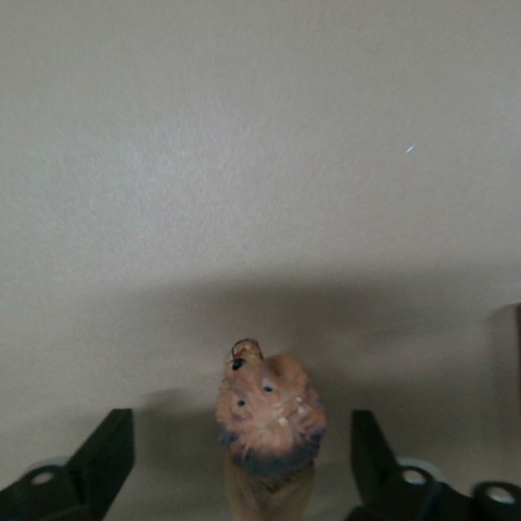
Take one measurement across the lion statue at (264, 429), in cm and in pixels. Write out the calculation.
Actual size ≈ 3.0 cm
Edge pixels: (221, 429), (325, 429)
Size in the image = 325 − 221 = 104 px
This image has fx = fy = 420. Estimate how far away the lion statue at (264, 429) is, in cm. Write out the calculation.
Distance = focal length × actual size ÷ size in the image = 420 × 3.0 ÷ 104 = 12.1 cm
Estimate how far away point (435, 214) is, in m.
0.181
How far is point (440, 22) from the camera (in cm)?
17.6
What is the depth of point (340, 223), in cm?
18.0
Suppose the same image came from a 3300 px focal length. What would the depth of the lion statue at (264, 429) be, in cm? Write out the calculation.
Distance = focal length × actual size ÷ size in the image = 3300 × 3.0 ÷ 104 = 95.2 cm
